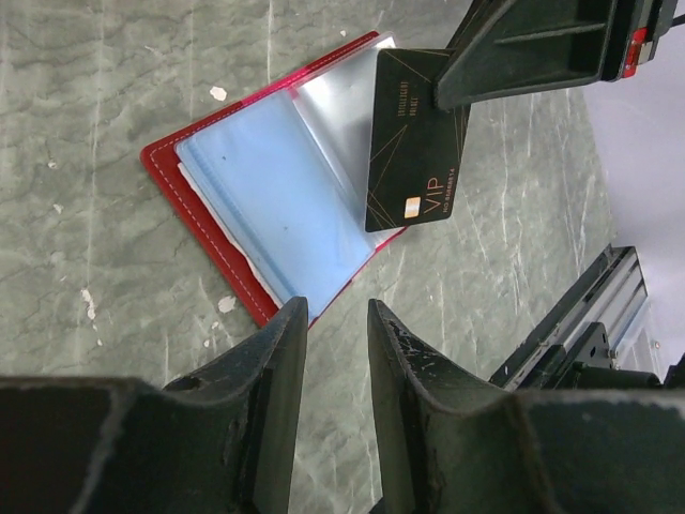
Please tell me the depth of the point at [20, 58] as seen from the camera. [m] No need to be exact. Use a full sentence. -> The z-distance from the camera to the point at [20, 58] is 0.14 m.
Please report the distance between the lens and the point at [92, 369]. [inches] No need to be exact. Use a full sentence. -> From where the picture was taken, the point at [92, 369] is about 6 in away.
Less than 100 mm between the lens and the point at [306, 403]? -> no
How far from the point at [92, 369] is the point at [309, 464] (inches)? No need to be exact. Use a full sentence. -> As the crow flies, the point at [309, 464] to the point at [92, 369] is 4 in.
